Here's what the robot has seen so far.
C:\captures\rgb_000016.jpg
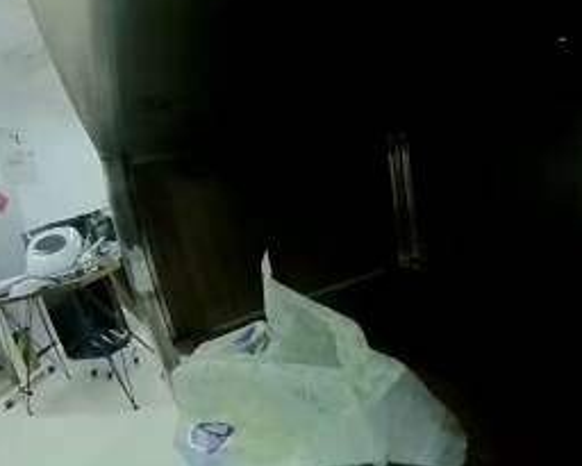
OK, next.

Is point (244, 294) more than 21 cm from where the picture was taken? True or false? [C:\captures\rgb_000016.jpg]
True
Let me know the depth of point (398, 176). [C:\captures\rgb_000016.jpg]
54.8 cm
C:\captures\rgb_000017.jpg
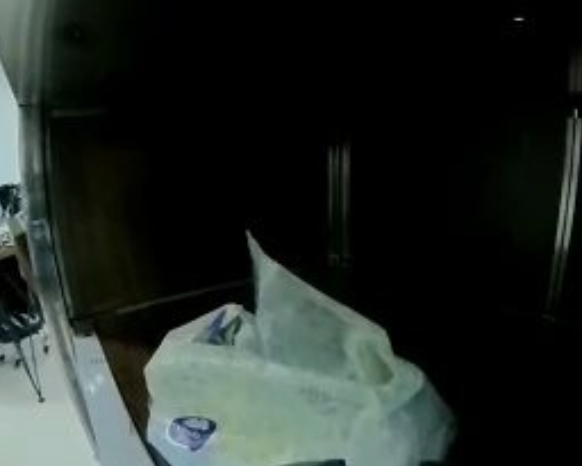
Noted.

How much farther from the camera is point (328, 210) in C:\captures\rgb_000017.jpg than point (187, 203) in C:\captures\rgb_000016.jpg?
12.9 cm
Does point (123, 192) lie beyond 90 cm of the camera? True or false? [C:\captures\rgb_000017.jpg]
False
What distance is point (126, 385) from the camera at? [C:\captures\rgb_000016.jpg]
185.6 cm
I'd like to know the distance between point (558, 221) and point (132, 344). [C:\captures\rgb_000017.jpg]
43.0 cm
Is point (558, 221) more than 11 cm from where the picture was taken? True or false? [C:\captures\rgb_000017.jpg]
True
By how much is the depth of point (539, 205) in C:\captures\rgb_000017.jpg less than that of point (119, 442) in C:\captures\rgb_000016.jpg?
112.0 cm
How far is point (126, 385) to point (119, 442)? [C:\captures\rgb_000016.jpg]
48.1 cm
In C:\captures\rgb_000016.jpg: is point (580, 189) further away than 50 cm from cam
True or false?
False
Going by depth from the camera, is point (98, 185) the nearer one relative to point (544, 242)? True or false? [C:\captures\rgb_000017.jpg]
False
